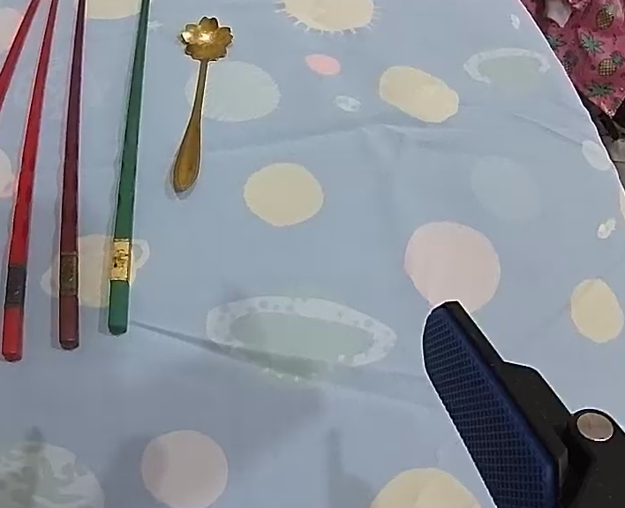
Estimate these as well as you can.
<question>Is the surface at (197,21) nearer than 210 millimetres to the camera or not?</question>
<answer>No.</answer>
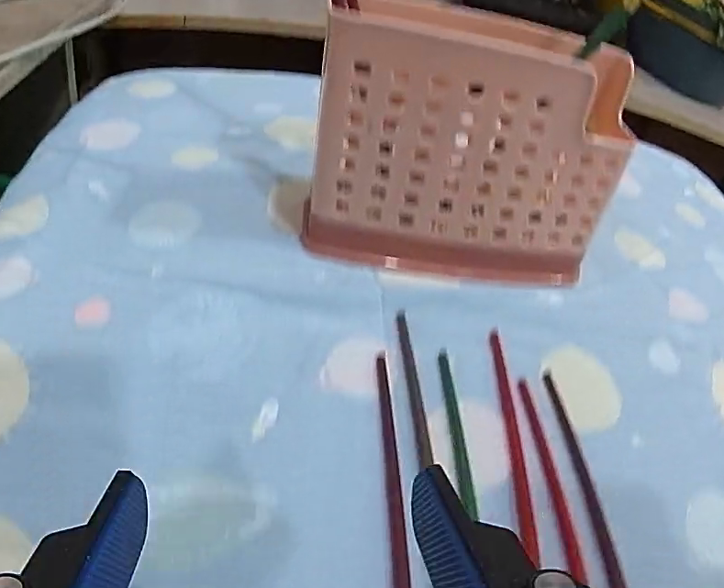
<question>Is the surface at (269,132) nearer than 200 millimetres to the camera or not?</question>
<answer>No.</answer>
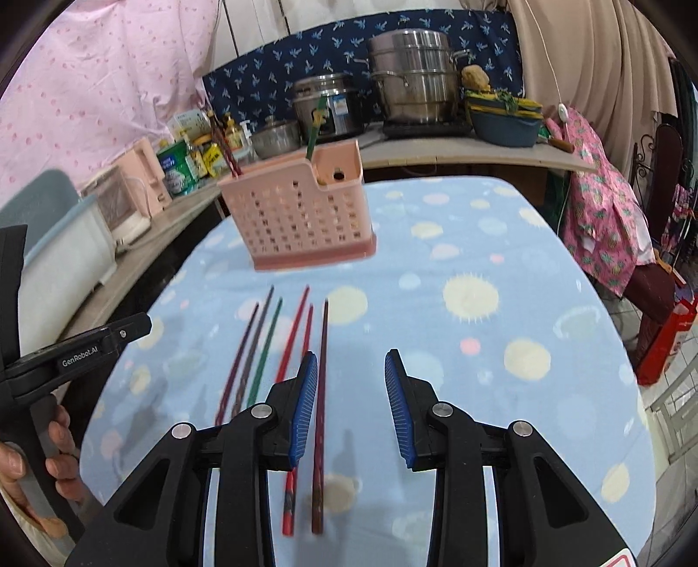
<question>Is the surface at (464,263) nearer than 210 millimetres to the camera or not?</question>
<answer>No.</answer>
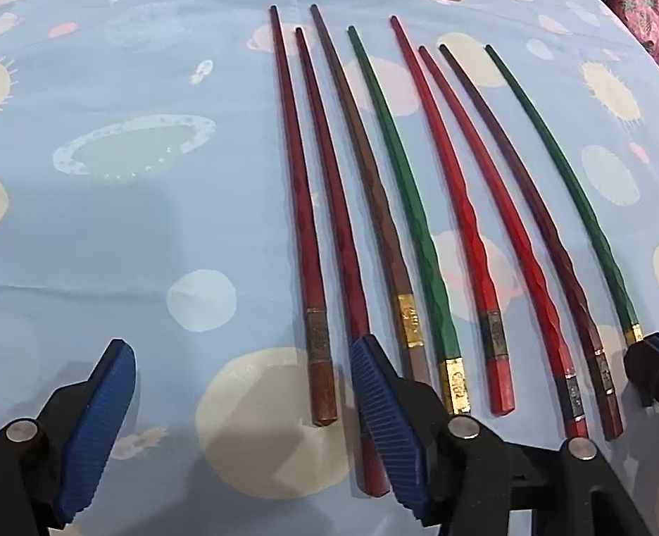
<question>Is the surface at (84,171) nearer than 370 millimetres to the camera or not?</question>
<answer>Yes.</answer>
